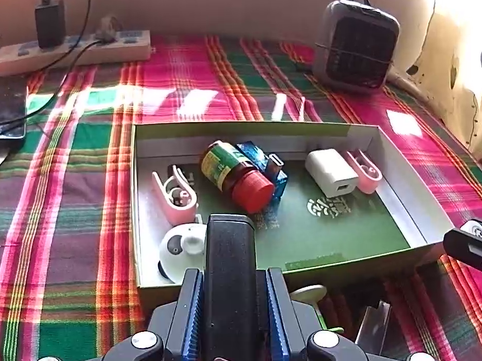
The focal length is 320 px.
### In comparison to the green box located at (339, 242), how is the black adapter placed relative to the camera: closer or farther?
farther

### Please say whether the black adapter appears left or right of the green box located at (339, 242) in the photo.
left

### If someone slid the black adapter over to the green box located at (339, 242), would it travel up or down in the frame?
down

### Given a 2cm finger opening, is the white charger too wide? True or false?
true

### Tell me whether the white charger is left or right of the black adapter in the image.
right

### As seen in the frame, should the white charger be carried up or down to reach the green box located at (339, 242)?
down

